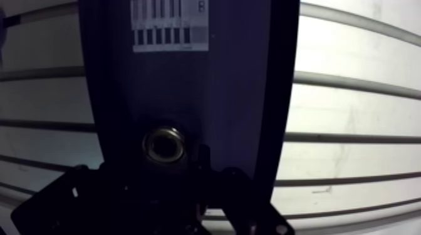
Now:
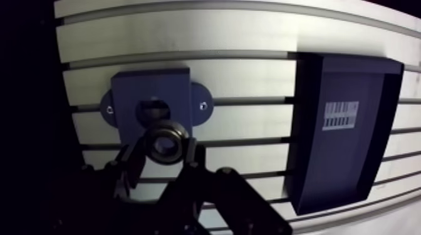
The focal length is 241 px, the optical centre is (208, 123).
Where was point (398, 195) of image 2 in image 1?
[363, 209]
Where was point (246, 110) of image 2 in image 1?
[31, 29]
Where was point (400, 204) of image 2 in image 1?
[368, 223]
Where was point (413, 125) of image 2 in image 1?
[384, 78]
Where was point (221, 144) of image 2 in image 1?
[21, 78]
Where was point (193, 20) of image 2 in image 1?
out of view
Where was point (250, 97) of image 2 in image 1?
[40, 13]
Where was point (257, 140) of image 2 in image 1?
[56, 73]
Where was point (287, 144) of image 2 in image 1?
[88, 79]
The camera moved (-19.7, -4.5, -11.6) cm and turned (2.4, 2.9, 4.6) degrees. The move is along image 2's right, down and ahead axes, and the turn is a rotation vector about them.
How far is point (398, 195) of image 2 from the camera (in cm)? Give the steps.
Match in image 1: (363, 209)
Lens distortion: too large to triangulate
Depth ≈ 35.6 cm
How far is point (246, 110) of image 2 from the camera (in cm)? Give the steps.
Match in image 1: (31, 29)
Lens distortion: too large to triangulate
Depth ≈ 25.7 cm
